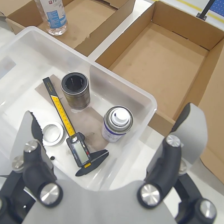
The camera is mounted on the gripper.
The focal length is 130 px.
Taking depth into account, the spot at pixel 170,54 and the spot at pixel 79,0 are 369 millimeters apart.
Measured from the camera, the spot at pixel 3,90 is 271 millimeters away.
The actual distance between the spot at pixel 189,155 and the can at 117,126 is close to 105 millimeters.
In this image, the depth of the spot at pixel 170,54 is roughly 376 millimeters.
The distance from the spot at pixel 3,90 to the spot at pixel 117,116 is 271 millimeters.
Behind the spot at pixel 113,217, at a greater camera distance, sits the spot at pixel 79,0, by 377 millimeters.
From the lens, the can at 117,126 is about 185 millimeters away.
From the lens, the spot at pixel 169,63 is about 365 millimeters away.
